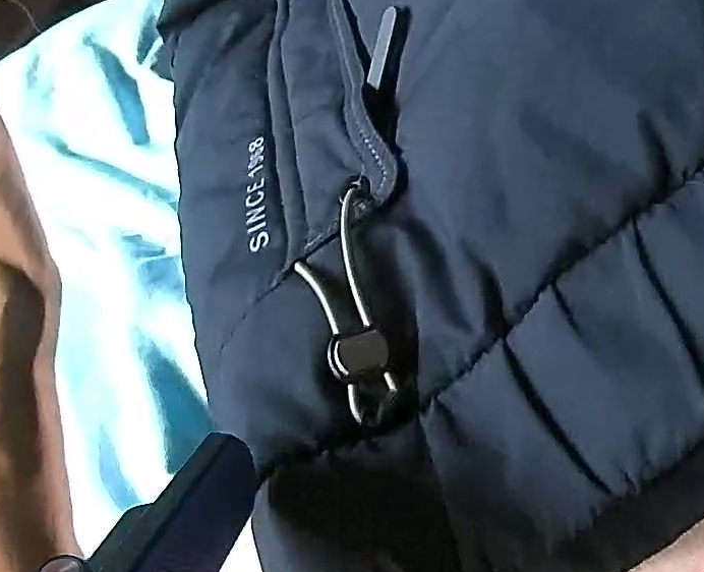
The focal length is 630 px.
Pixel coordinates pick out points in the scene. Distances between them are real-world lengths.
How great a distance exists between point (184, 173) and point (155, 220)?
90 millimetres

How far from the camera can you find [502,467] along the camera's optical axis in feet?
0.335

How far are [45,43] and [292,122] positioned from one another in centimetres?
47.4

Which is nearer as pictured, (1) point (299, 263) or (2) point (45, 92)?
(1) point (299, 263)

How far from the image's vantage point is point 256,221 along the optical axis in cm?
17.4

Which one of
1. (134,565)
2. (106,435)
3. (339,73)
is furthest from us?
(106,435)

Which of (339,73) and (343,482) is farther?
(339,73)

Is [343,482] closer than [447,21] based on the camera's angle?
Yes

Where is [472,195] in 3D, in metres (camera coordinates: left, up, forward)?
(-0.023, 0.017, 0.116)

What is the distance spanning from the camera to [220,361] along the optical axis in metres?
0.151

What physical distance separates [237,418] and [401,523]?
4.5 centimetres

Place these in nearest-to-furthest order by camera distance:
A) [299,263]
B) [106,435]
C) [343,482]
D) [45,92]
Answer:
[343,482]
[299,263]
[106,435]
[45,92]

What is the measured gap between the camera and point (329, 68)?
7.72 inches

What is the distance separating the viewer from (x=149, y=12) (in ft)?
1.562

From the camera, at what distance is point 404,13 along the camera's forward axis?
6.60 inches

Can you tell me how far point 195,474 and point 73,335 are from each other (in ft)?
0.770

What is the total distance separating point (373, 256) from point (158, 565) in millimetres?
76

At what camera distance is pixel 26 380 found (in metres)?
0.305

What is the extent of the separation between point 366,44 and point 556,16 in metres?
0.081

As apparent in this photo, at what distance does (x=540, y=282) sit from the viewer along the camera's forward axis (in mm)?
105

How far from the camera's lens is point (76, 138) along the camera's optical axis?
1.379ft

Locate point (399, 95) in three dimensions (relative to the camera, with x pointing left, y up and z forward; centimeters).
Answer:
(-1.1, 4.9, 15.6)

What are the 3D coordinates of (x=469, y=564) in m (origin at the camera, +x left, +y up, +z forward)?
(-0.018, -0.049, 0.100)
